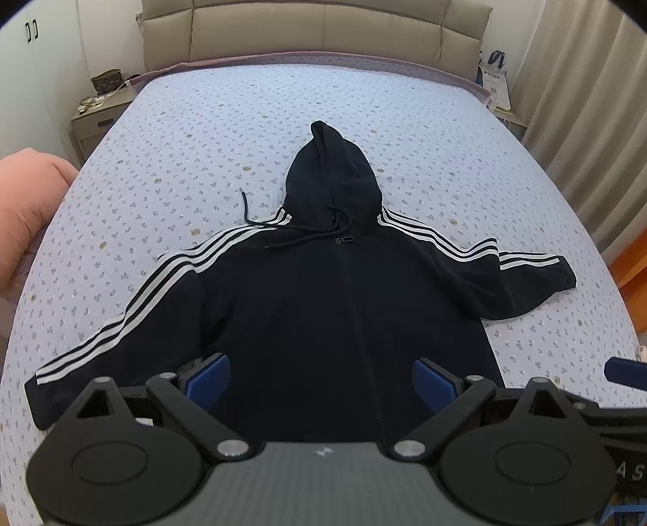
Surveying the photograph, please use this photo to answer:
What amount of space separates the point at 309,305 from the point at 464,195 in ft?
1.62

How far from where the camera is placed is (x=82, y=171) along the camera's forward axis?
662 mm

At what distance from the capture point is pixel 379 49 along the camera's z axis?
116.0 centimetres

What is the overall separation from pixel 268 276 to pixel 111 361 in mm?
322

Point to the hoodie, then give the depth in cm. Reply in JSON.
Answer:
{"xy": [335, 307], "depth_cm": 49.9}

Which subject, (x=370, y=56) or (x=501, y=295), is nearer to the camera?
(x=501, y=295)

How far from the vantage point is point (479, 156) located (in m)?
0.79

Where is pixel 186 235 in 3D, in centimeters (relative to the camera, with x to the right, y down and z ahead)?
(-27.1, -10.1, 55.3)

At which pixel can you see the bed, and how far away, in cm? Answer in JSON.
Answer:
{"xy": [363, 105], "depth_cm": 86.8}

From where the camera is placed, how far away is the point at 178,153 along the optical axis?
0.69m

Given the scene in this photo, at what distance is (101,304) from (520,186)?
1112 mm

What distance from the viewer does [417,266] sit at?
0.55 meters

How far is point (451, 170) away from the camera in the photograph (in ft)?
2.37

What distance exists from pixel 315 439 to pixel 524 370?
39.8 centimetres

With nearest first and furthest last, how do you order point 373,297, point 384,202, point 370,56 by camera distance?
point 373,297 → point 384,202 → point 370,56

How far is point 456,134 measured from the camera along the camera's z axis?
837 millimetres

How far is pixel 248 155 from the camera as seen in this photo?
0.69 metres

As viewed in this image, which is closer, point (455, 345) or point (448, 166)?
point (455, 345)

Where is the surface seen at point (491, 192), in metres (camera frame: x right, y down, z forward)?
(0.457, -0.254, 0.698)
